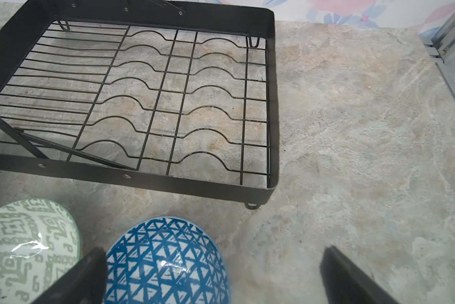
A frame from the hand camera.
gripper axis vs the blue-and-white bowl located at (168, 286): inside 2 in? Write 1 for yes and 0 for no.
0
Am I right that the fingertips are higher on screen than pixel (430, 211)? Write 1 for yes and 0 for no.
0
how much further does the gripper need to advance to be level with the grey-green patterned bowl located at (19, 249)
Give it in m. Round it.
0.10 m
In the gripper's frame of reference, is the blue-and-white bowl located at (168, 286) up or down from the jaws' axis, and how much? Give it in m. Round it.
0.09 m down
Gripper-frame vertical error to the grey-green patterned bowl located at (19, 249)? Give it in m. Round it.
0.13 m down
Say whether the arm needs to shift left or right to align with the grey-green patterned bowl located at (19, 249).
left
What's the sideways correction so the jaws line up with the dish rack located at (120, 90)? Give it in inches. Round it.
6 in left
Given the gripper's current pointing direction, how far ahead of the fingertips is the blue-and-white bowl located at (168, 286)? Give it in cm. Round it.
5 cm
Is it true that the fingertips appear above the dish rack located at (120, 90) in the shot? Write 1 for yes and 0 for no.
0
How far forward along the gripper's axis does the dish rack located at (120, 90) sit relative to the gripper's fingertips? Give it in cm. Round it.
29 cm
